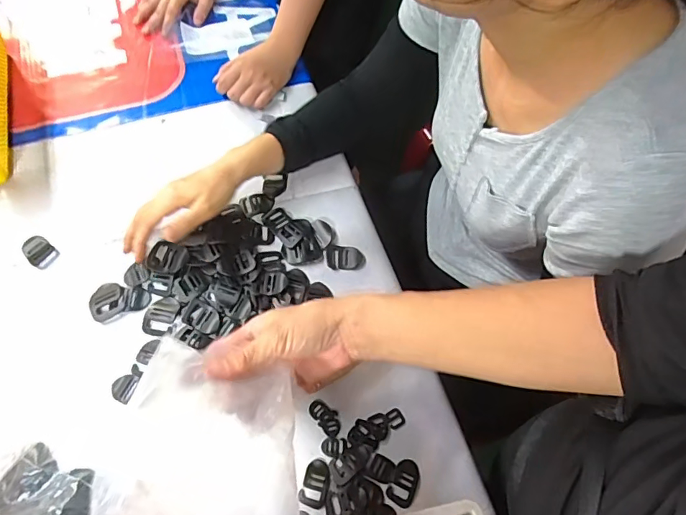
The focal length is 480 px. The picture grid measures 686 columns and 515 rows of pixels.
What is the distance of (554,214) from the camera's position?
40.3cm

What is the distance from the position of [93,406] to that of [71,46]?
1.789ft

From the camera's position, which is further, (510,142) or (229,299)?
(229,299)

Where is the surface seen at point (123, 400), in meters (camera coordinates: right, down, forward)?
(-0.229, 0.149, 0.503)

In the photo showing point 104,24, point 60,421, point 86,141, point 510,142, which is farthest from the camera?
point 104,24

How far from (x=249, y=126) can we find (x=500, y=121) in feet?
1.18

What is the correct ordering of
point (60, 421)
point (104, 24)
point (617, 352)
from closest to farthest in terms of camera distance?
point (617, 352) → point (60, 421) → point (104, 24)

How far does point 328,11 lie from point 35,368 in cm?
57.1

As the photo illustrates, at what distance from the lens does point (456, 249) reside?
63.6cm

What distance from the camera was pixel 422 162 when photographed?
0.78m

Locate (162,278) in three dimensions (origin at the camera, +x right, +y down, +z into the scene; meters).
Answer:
(-0.209, 0.025, 0.557)

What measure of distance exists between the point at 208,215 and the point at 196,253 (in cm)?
6.7

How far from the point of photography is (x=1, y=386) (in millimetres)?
512

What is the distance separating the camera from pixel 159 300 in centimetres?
55.0

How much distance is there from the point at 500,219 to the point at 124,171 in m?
0.49

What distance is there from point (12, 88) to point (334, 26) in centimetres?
47.5

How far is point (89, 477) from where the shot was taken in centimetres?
46.1

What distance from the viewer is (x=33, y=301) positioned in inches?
21.87

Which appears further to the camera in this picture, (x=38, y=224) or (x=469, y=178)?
(x=38, y=224)

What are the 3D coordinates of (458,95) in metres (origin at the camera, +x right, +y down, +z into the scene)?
(0.121, -0.170, 0.504)

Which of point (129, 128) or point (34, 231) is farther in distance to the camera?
point (129, 128)

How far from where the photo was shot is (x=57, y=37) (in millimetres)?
736

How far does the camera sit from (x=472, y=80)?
0.48 metres
